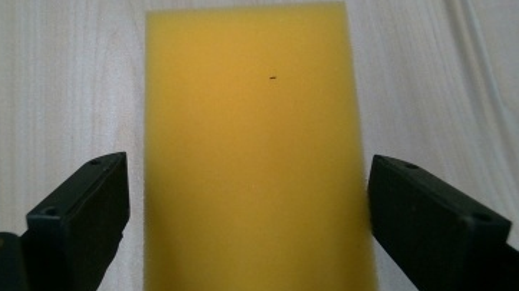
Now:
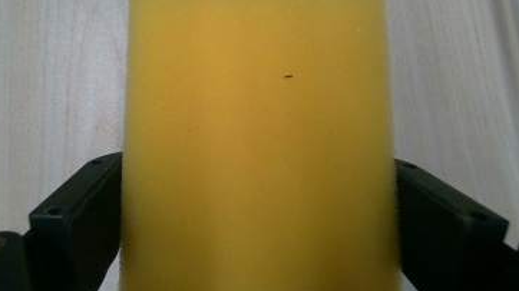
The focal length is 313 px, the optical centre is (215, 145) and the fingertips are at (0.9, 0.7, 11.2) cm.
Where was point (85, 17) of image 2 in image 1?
[106, 41]
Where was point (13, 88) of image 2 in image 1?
[48, 102]
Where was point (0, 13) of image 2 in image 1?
[37, 41]
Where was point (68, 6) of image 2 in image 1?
[91, 32]
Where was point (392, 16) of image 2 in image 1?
[362, 28]
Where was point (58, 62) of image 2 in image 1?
[84, 79]
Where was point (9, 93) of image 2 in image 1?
[44, 106]
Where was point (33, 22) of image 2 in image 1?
[64, 47]
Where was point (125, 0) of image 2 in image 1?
[139, 26]
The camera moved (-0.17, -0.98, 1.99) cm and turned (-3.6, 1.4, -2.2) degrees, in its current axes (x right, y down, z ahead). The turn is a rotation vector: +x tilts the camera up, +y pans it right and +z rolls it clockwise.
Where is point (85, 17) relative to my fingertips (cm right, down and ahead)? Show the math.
Same point in image 1: (106, 41)
Lens distortion: small
Without the rotation = (106, 41) rotated by (3.6, -1.4, 2.2) degrees = (99, 13)
Parallax in x = 99 − 85 = 14 px
Pixels from centre = 99 − 215 = -116 px
Depth = (focal length × move right − pixels from centre × move ahead) ÷ parallax = (313 × (-0.17) − (-116) × 1.99) ÷ 14 = (-53.21 − (-230.84)) ÷ 14 = 177.63 ÷ 14 = 12.7 cm
Right of the camera = (x − centre x) × depth ÷ focal length = (85 − 215) × 12.7 ÷ 313 = -5.3 cm
Down from the camera = (y − centre y) × depth ÷ focal length = (17 − 145) × 12.7 ÷ 313 = -5.2 cm
From the fingertips = (right, down, depth) − fingertips = (-5.3, -5.2, 12.7) − (0.9, 0.7, 11.2) = (-6.2, -5.9, 1.5) cm
Between the fingers? no
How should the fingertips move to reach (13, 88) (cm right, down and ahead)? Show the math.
Same point in image 1: (48, 102)
Lens distortion: small
Without the rotation = (48, 102) rotated by (3.6, -1.4, 2.2) degrees = (38, 74)
Parallax in x = 38 − 13 = 25 px
Pixels from centre = 38 − 215 = -177 px
Depth = (focal length × move right − pixels from centre × move ahead) ÷ parallax = (313 × (-0.17) − (-177) × 1.99) ÷ 25 = (-53.21 − (-352.23)) ÷ 25 = 299.02 ÷ 25 = 12.0 cm
Right of the camera = (x − centre x) × depth ÷ focal length = (13 − 215) × 12.0 ÷ 313 = -7.7 cm
Down from the camera = (y − centre y) × depth ÷ focal length = (88 − 145) × 12.0 ÷ 313 = -2.2 cm
From the fingertips = (right, down, depth) − fingertips = (-7.7, -2.2, 12.0) − (0.9, 0.7, 11.2) = (-8.6, -2.9, 0.8) cm
Between the fingers? no
